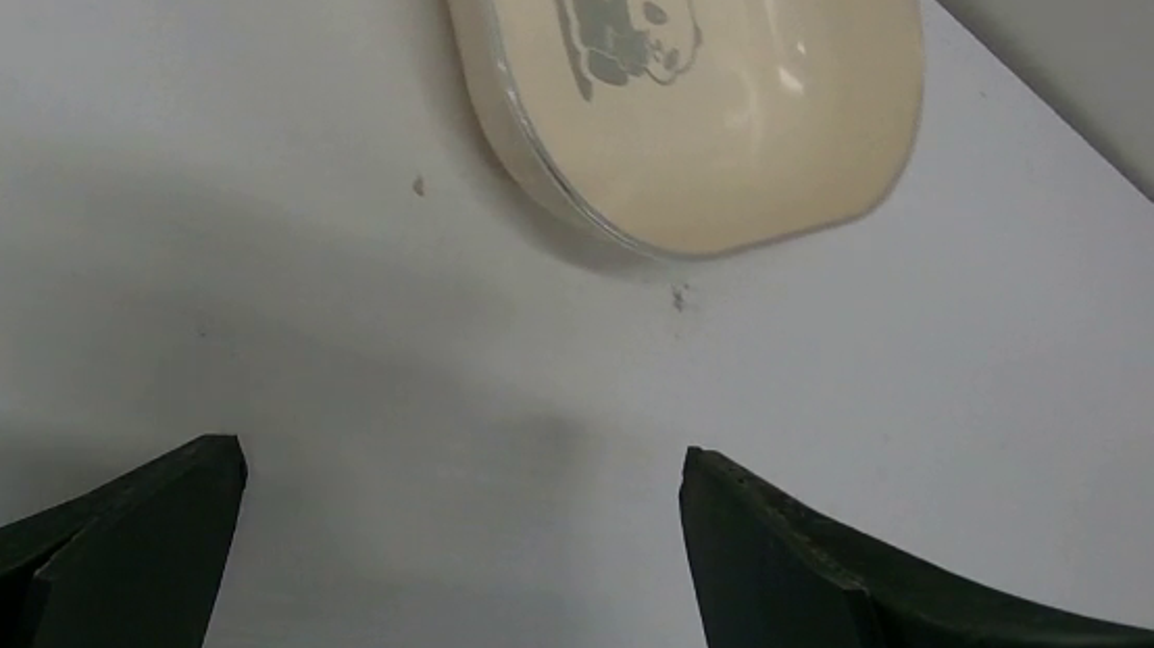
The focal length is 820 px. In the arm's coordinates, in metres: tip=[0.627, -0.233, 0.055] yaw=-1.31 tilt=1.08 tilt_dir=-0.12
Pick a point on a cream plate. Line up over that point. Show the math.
Cream plate: at (686, 55)
Where the gripper would land: (383, 461)
Error right in the image ≈ 0.083 m
Error up in the image ≈ 0.108 m
Image right, in the arm's axes = (cos(yaw), sin(yaw)) = (cos(-1.31), sin(-1.31)) = (0.258, -0.966)
Image up, in the arm's axes = (-sin(yaw), cos(yaw)) = (0.966, 0.258)
Move = error right · image right + error up · image up = 0.083 · (0.258, -0.966) + 0.108 · (0.966, 0.258) = (0.126, -0.052) m
Target = tip + move = (0.627, -0.233) + (0.126, -0.052) = (0.753, -0.285) m
Length of the move = √(0.126² + (-0.052)²) = 0.136 m
Already lined up (within 0.02 m)? 0.136 ≥ 0.02, so no
